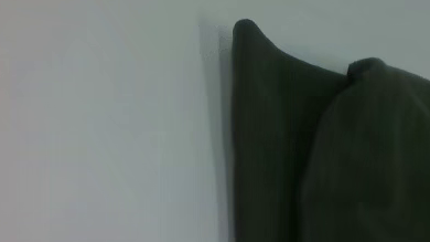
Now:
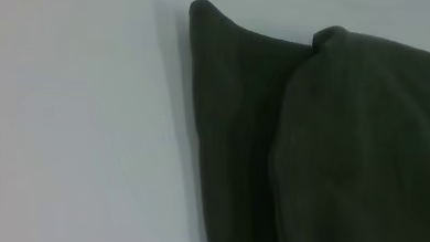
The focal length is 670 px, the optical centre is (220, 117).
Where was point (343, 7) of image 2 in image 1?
[376, 40]
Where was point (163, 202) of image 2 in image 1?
[196, 213]
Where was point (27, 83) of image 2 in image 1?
[74, 84]
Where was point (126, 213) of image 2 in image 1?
[160, 220]
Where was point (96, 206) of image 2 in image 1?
[132, 209]
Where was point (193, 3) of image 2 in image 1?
[238, 23]
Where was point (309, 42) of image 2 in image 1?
[344, 72]
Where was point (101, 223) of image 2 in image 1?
[137, 227]
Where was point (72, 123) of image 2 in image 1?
[114, 126]
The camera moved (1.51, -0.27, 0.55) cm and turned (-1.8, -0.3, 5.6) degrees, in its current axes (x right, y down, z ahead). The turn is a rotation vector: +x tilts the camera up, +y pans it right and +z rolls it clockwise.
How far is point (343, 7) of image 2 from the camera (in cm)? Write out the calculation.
Match in image 1: (376, 40)
Lens distortion: small
With the camera's turn undone = (376, 40) rotated by (1.8, 0.3, -5.6) degrees = (371, 3)
Shift in x = 371 - 343 = 28 px
Pixels from centre = 371 - 220 = 151 px
Depth = (focal length × move right - pixels from centre × move ahead) / shift = (670 × 1.51 - 151 × 0.55) / 28 = (1011.7 - 83.05) / 28 = 928.65 / 28 = 33.2 cm
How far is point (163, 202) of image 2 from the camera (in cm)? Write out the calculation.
Match in image 1: (196, 213)
Lens distortion: small
With the camera's turn undone = (196, 213) rotated by (1.8, 0.3, -5.6) degrees = (208, 193)
Shift in x = 208 - 163 = 45 px
Pixels from centre = 208 - 220 = -12 px
Depth = (focal length × move right - pixels from centre × move ahead) / shift = (670 × 1.51 - (-12) × 0.55) / 45 = (1011.7 - (-6.6)) / 45 = 1018.3 / 45 = 22.6 cm
